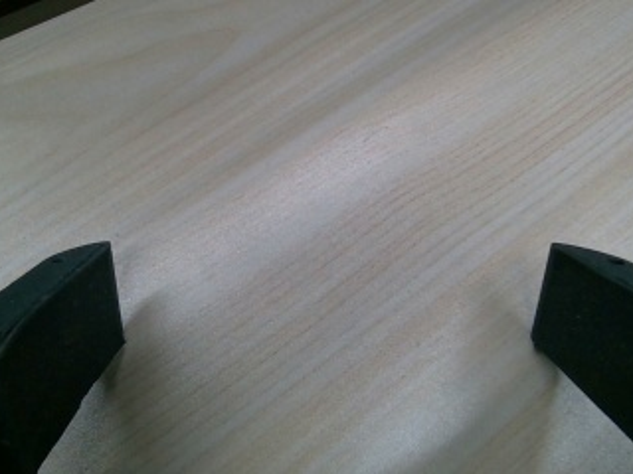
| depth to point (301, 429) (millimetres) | 105 |
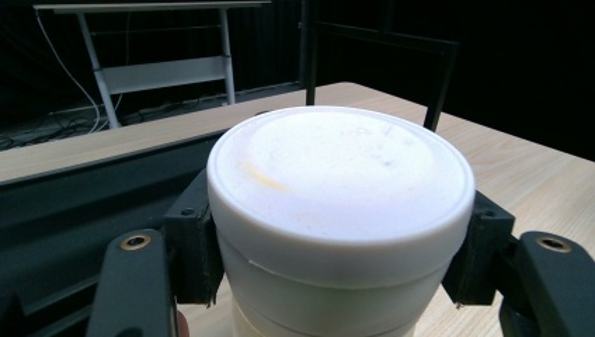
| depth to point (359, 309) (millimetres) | 62 |
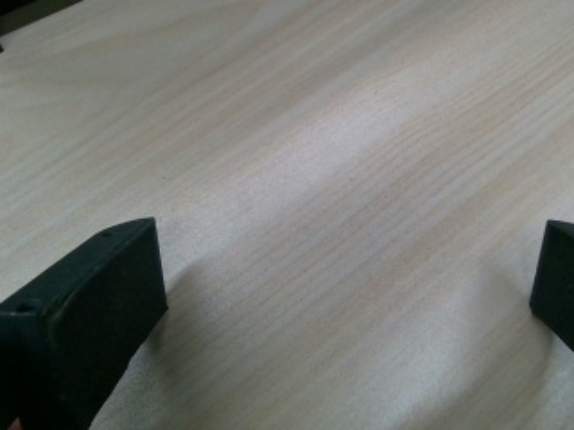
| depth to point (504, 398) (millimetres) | 101 |
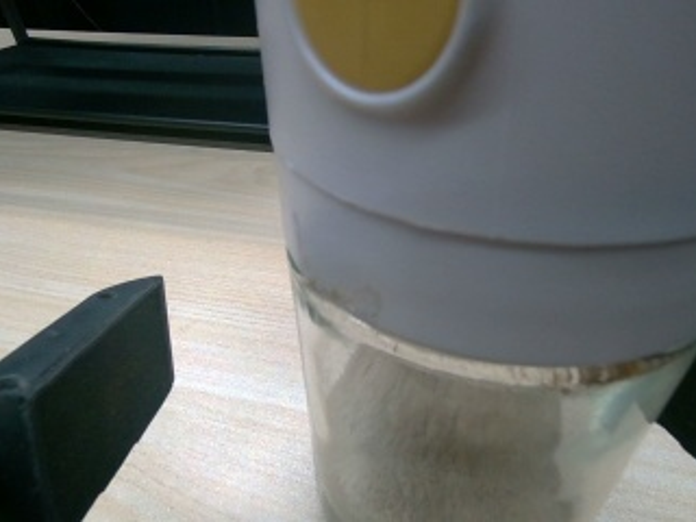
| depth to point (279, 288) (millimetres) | 216 |
